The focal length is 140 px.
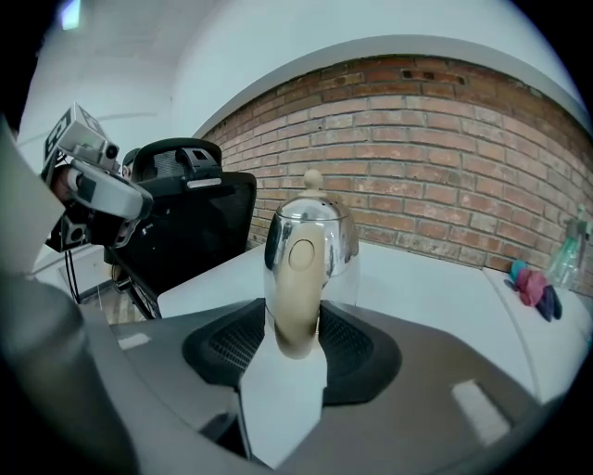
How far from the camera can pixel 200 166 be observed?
0.27m

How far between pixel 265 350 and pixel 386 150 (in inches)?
24.24

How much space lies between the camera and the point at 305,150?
55.7 cm

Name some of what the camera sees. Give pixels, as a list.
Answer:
- handle (296, 277)

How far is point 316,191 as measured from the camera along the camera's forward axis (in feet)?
0.55

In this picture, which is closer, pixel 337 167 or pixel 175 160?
pixel 175 160

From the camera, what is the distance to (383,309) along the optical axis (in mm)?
236

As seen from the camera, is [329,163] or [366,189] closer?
[366,189]

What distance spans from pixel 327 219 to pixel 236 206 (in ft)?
1.38

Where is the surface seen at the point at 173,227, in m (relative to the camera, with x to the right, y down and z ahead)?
(-0.308, -0.011, 0.294)

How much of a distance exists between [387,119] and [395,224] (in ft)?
1.21

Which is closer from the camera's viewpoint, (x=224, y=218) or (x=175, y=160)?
(x=175, y=160)

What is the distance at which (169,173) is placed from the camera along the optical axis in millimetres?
284

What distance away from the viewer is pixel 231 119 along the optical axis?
0.77 meters

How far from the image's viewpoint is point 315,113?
0.47 metres

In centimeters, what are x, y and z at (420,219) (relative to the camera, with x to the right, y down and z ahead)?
(42.5, -4.3, 38.0)

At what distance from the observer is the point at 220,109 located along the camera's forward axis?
606 mm

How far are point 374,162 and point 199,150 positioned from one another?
1.784ft
